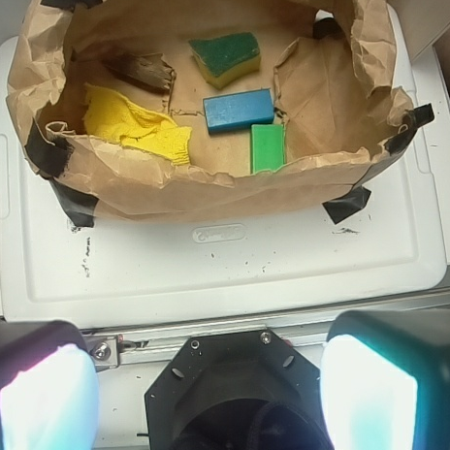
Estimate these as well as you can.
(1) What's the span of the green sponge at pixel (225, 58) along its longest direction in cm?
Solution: 5.5 centimetres
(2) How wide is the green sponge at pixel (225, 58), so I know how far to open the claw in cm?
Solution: 3.8 centimetres
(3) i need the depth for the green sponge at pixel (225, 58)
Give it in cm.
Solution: 27.8 centimetres
